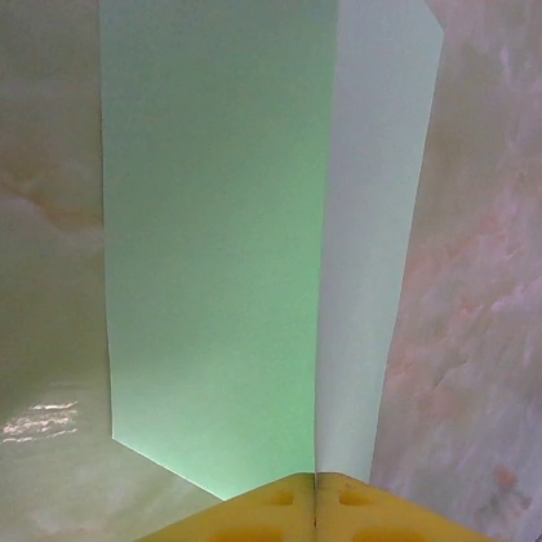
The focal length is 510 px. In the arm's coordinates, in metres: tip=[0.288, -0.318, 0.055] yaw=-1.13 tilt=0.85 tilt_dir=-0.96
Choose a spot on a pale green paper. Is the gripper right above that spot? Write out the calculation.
Pale green paper: at (216, 89)
Where the gripper would land: (210, 402)
Gap right in the image ≈ 0.005 m
Gap up in the image ≈ 0.066 m
Image right, in the arm's axes = (cos(yaw), sin(yaw)) = (cos(-1.13), sin(-1.13)) = (0.427, -0.904)
Image up, in the arm's axes = (-sin(yaw), cos(yaw)) = (0.904, 0.427)
Move = gap right * image right + gap up * image up = 0.005 * (0.427, -0.904) + 0.066 * (0.904, 0.427) = (0.062, 0.024) m
Target = tip + move = (0.288, -0.318) + (0.062, 0.024) = (0.350, -0.294) m
Distance to move = sqrt(0.062^2 + 0.024^2) = 0.066 m
Lined up (within 0.02 m)? 0.066 >= 0.02, so no
